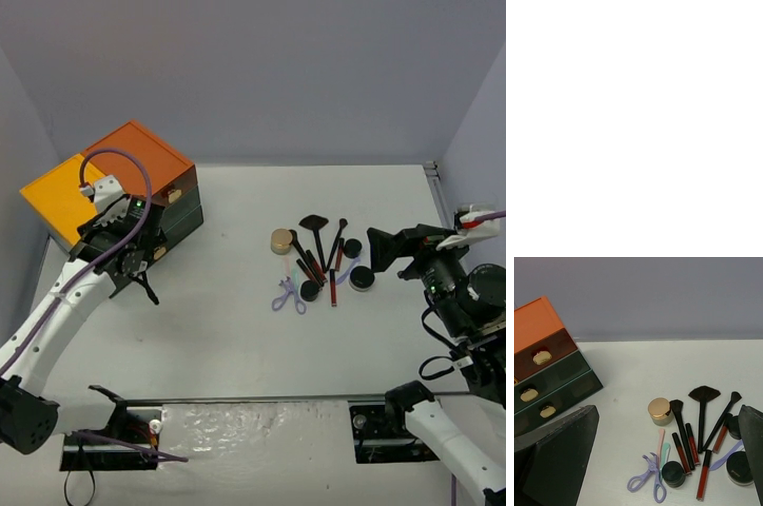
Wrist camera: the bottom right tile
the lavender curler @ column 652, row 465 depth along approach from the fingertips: 11.4 centimetres
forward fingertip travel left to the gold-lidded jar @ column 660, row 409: 23.5 centimetres
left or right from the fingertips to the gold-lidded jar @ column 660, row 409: Left
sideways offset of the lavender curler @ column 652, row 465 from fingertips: Left: 3.3 centimetres
